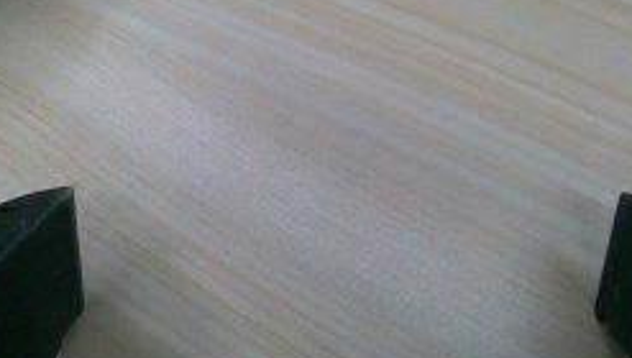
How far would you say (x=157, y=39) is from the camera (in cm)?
12.4

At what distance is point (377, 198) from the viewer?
0.109m

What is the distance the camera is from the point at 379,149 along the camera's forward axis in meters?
0.114

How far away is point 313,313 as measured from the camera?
0.098 meters

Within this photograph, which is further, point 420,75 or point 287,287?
point 420,75

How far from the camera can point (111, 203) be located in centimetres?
10.6

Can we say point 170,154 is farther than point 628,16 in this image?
No

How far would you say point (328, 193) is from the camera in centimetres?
10.9

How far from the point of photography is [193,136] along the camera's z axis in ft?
0.371

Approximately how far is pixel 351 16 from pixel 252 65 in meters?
0.027

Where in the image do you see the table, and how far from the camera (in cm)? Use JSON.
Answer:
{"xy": [408, 54], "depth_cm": 12.5}

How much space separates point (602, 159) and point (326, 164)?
5.6 centimetres

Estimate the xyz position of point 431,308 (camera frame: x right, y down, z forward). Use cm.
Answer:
(2.0, 2.3, 10.0)

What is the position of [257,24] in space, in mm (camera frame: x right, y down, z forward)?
(-14, -36, 127)

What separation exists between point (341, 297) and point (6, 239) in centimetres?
5.6

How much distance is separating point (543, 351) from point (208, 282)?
5.9 centimetres

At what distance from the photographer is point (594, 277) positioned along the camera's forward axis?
4.09 inches
